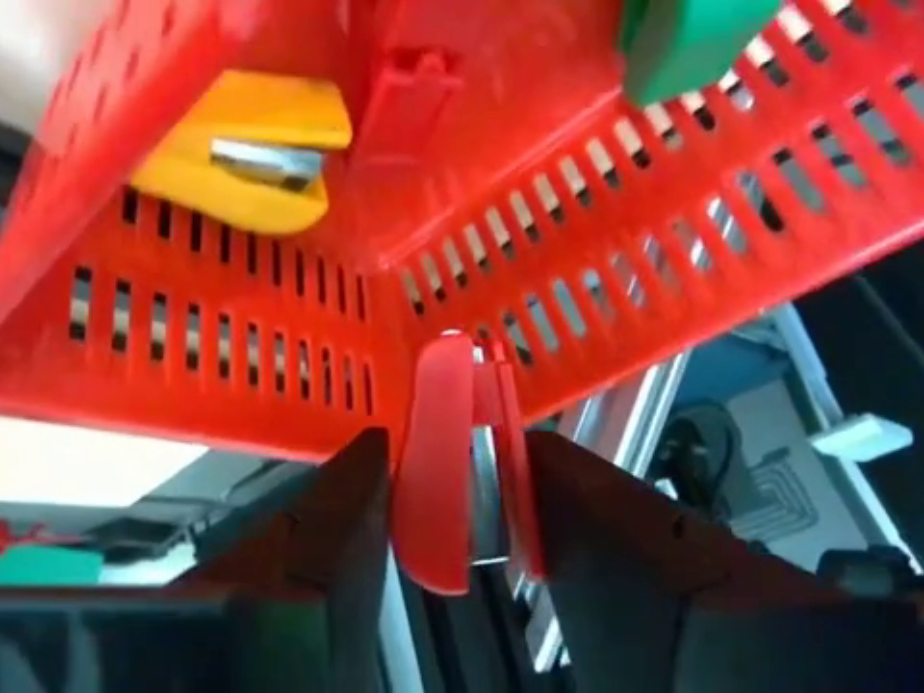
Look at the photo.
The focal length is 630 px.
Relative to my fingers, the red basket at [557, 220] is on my right.
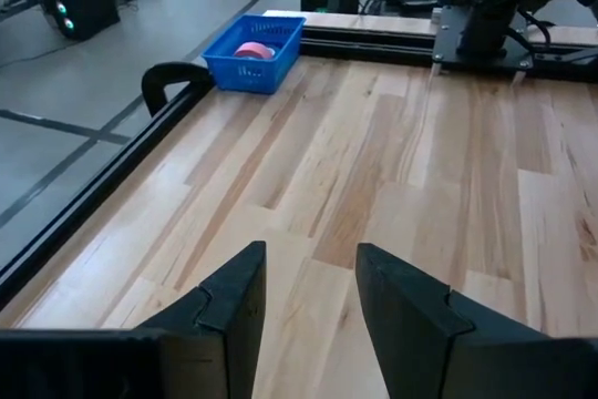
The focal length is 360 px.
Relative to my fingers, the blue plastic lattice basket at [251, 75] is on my left.
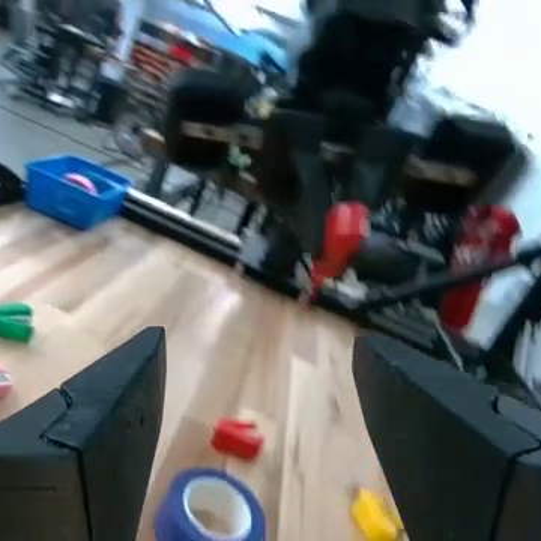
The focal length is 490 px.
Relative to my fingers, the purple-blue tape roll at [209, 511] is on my left.
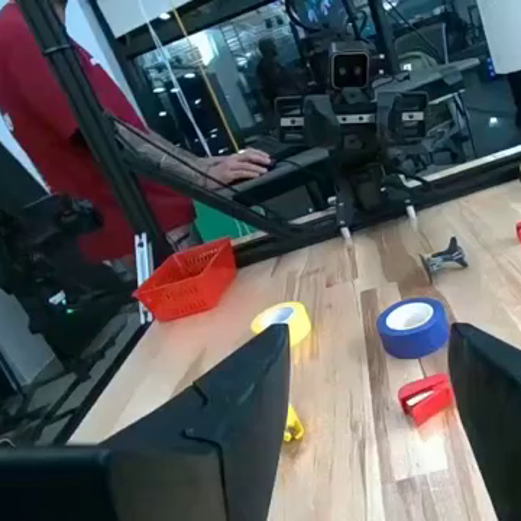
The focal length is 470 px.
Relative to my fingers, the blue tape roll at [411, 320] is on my right.
